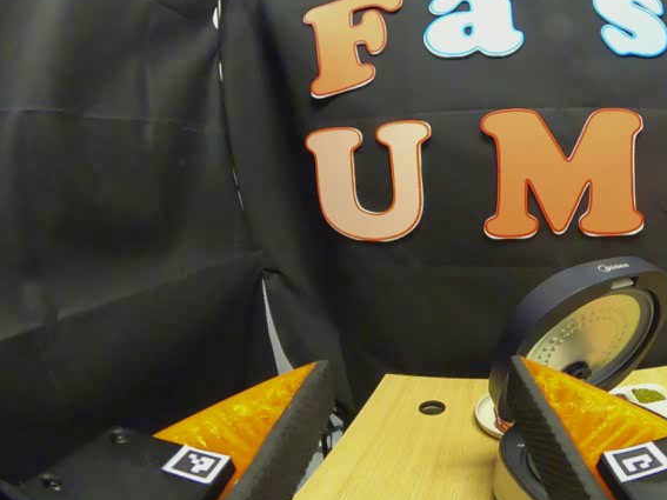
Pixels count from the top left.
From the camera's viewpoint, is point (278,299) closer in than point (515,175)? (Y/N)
N
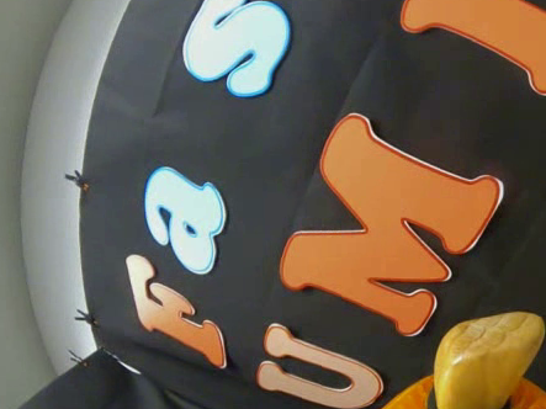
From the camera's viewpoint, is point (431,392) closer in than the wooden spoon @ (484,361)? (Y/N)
N
